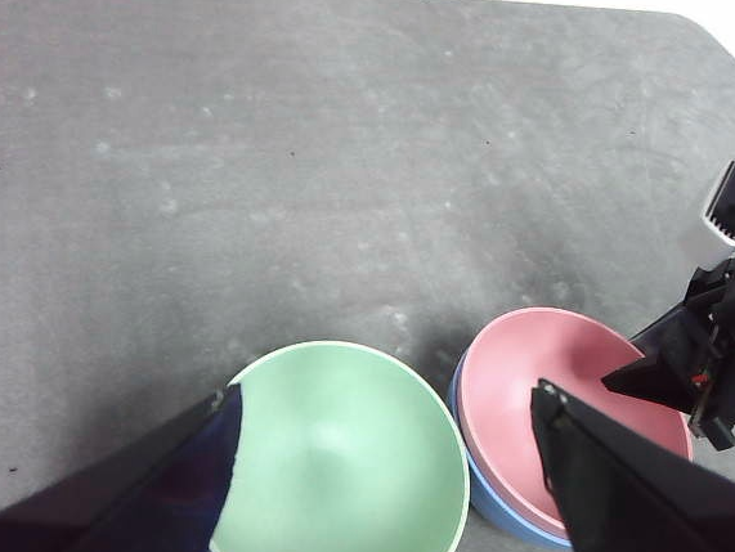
What depth would a depth sensor at the camera report for the red bowl @ (x=514, y=372)?
(1) 49.7 in (2) 16.7 in (3) 85.9 in (4) 28.8 in
-> (2)
Which sits further from the lens, the green bowl @ (x=341, y=467) or pixel (x=484, y=84)?
(1) the green bowl @ (x=341, y=467) (2) pixel (x=484, y=84)
-> (2)
Relative to the camera, is pixel (x=252, y=189) farther off than pixel (x=259, y=59)?
(1) Yes (2) No
-> (2)
quick check: pixel (x=57, y=41) or pixel (x=628, y=106) closer to cam?
(1) pixel (x=57, y=41) (2) pixel (x=628, y=106)
-> (1)
Estimate the camera's range to pixel (x=278, y=290).
(1) 18.1 in (2) 10.8 in
-> (1)
Compute the depth of pixel (x=52, y=288) in camera coordinates.
(1) 28.2 in (2) 5.4 in (3) 9.4 in (4) 16.3 in
-> (4)
